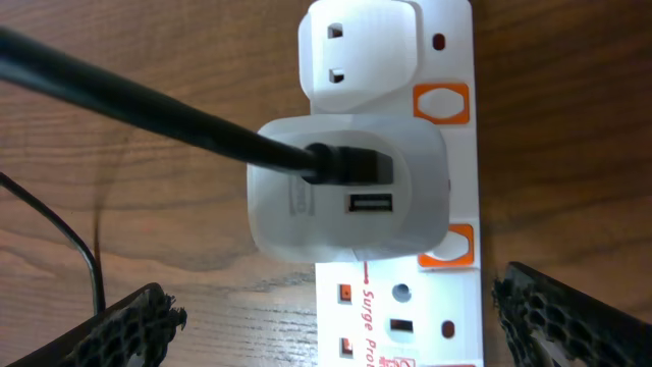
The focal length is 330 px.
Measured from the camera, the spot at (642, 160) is 12.6 cm away.
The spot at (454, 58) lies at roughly 12.6 cm from the camera.
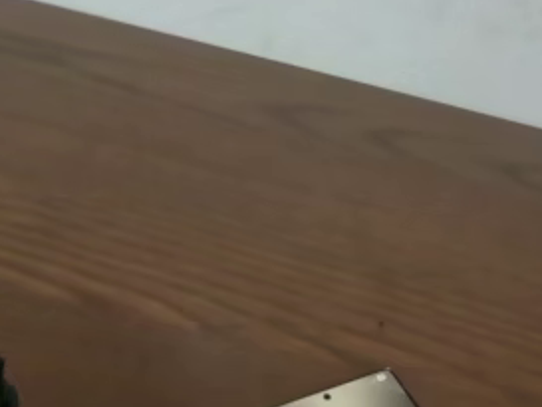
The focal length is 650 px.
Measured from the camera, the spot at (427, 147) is 53.2 cm away.
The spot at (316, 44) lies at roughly 60.2 cm from the camera.
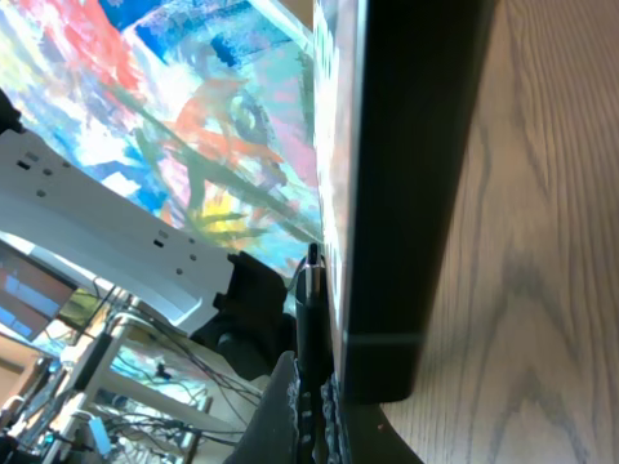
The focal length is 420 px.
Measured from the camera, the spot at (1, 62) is 97.8 cm away.
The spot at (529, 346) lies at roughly 30.1 cm from the camera.
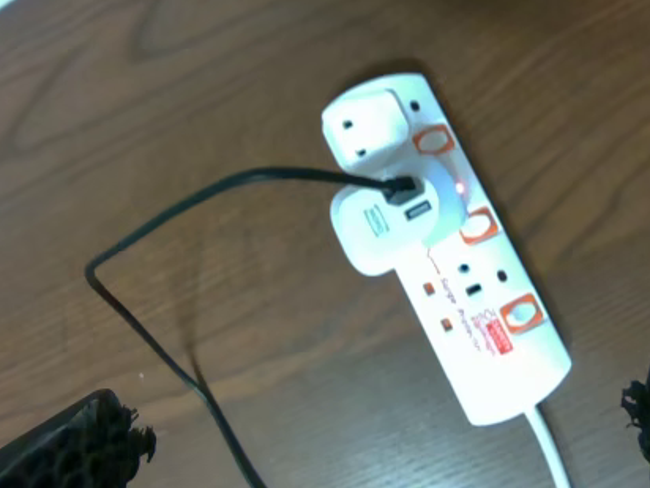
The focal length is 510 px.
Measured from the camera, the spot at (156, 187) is 37.4 cm away.
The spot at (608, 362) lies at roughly 28.4 cm from the camera.
